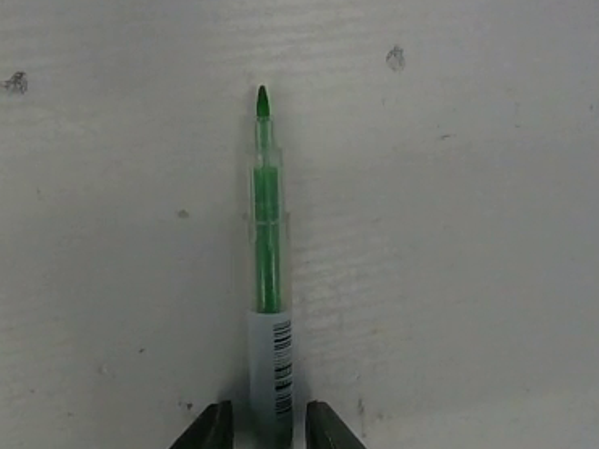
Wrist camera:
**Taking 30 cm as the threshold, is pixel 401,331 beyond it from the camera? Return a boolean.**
False

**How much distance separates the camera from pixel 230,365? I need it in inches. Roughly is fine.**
6 in

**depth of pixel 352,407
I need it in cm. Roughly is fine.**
15 cm

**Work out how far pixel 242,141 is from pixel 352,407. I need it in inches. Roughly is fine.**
3 in

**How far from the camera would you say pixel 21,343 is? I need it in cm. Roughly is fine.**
13 cm

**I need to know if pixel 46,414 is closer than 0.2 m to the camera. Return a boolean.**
True

